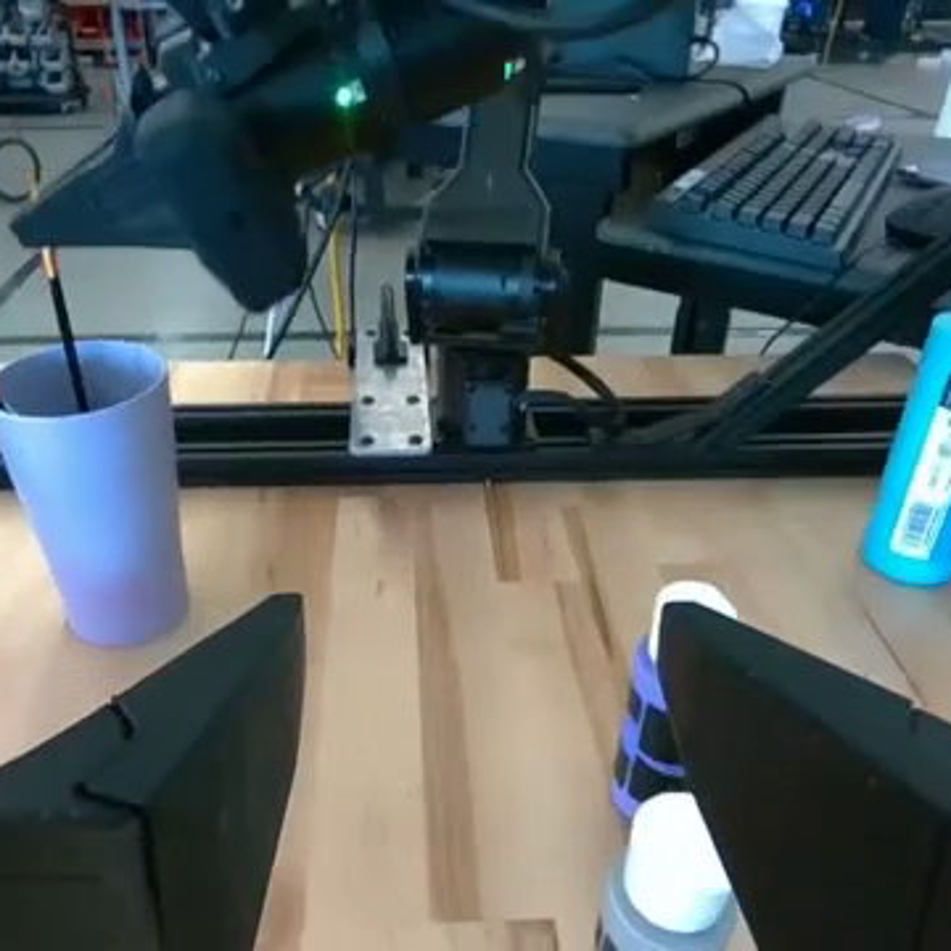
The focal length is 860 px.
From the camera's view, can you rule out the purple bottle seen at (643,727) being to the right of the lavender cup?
no

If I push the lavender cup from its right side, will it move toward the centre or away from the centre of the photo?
away from the centre

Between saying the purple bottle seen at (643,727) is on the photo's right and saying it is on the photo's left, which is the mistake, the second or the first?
the second

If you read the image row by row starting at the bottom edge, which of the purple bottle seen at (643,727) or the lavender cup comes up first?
the purple bottle

